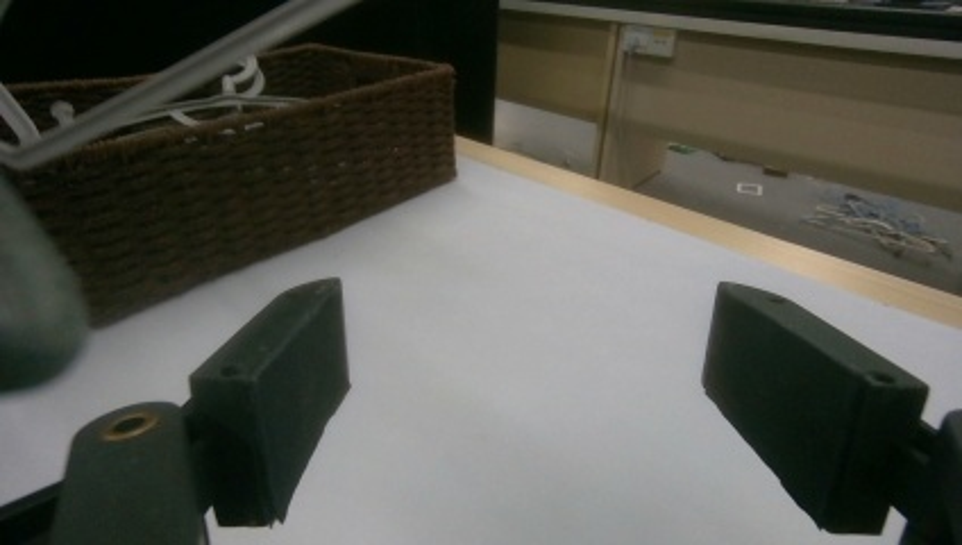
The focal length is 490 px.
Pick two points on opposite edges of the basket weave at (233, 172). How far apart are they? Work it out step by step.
Real span ≈ 36.0 cm
Edges: (61, 250), (452, 74)
Span in pixels = √((452 - 61)² + (250 - 74)²) = 429 px
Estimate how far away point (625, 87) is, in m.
1.68
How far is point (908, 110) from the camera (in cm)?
121.6
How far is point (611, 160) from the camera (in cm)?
187.4
